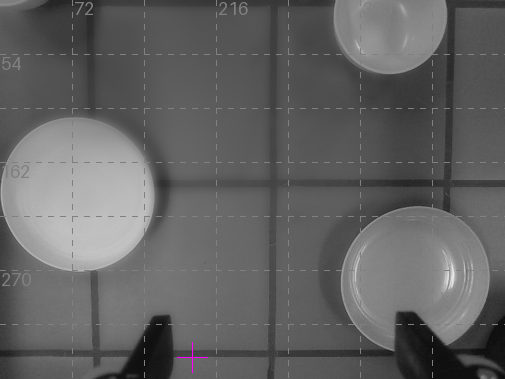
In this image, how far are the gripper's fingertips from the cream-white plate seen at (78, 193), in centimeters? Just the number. 42
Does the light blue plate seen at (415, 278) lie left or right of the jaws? right
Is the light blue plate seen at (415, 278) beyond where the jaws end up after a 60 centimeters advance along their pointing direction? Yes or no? No.
